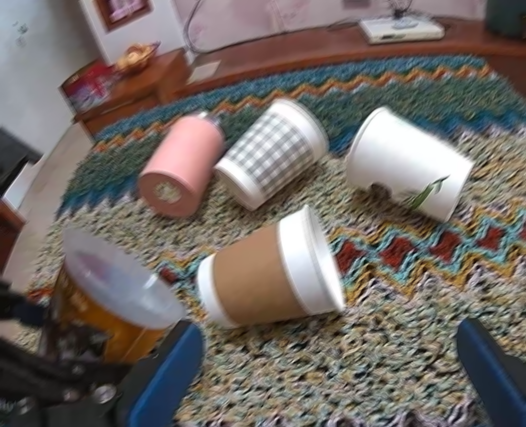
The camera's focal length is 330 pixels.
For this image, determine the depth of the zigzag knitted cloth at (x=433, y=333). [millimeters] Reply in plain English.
Seen from the camera, the zigzag knitted cloth at (x=433, y=333) lies at a depth of 184 millimeters.
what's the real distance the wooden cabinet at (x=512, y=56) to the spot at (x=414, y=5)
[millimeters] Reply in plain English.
The segment joining the wooden cabinet at (x=512, y=56) and the spot at (x=414, y=5) has a length of 542 millimeters.
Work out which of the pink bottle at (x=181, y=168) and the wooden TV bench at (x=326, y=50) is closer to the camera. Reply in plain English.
Between the pink bottle at (x=181, y=168) and the wooden TV bench at (x=326, y=50), the one closer to the camera is the pink bottle.
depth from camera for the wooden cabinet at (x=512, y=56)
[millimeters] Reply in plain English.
The camera is separated from the wooden cabinet at (x=512, y=56) by 985 millimeters.
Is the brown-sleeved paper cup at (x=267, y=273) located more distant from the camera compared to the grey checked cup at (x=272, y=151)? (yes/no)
No.
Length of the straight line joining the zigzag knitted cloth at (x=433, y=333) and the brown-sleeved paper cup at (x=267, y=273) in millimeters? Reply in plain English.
Going straight from the zigzag knitted cloth at (x=433, y=333) to the brown-sleeved paper cup at (x=267, y=273) covers 115 millimeters.
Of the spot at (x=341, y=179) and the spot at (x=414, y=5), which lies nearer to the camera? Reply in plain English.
From the camera's viewpoint, the closer of the spot at (x=341, y=179) and the spot at (x=414, y=5) is the spot at (x=341, y=179).
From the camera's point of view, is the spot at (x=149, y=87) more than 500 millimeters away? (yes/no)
Yes.
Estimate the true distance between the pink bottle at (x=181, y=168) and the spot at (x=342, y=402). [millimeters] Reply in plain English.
The segment joining the pink bottle at (x=181, y=168) and the spot at (x=342, y=402) has a length of 230 millimeters.
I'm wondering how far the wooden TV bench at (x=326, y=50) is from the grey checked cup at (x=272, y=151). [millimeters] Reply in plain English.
Measured in 3D, the distance from the grey checked cup at (x=272, y=151) to the wooden TV bench at (x=326, y=50) is 1133 millimeters.
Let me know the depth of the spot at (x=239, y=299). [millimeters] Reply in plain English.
From the lens, the spot at (x=239, y=299) is about 197 millimeters away.
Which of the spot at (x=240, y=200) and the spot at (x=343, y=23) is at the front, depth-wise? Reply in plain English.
Comparing the spot at (x=240, y=200) and the spot at (x=343, y=23), the smaller distance from the camera belongs to the spot at (x=240, y=200).
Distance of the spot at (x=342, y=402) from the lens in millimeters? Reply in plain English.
The distance between the lens and the spot at (x=342, y=402) is 177 millimeters.
